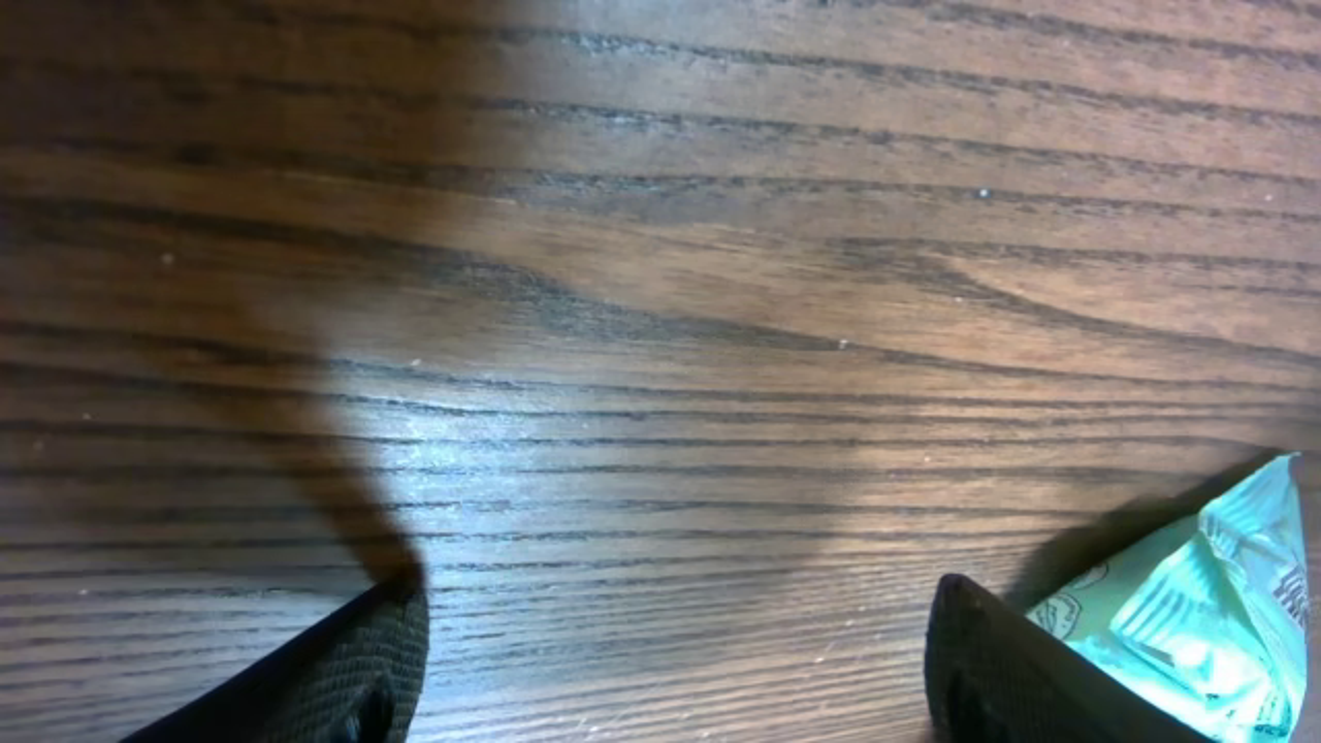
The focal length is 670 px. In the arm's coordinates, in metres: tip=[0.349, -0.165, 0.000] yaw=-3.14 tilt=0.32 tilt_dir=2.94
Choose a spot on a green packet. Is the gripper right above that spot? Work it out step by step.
Green packet: pixel (1181, 616)
Where the gripper would land: (632, 548)
Gap right in the picture ~ 0.115 m
Gap up in the picture ~ -0.037 m
Picture right, in the arm's axes = (cos(yaw), sin(yaw)) = (cos(-3.14), sin(-3.14)) = (-1.000, -0.002)
Picture up, in the arm's axes = (-sin(yaw), cos(yaw)) = (0.002, -1.000)
Move = gap right * picture right + gap up * picture up = 0.115 * (-1.000, -0.002) + (-0.037) * (0.002, -1.000) = (-0.115, 0.037) m
New position = tip + move = (0.349, -0.165) + (-0.115, 0.037) = (0.234, -0.128) m
Length of the move = sqrt((-0.115)**2 + 0.037**2) = 0.121 m
Lined up (within 0.02 m)? 0.121 >= 0.02, so no
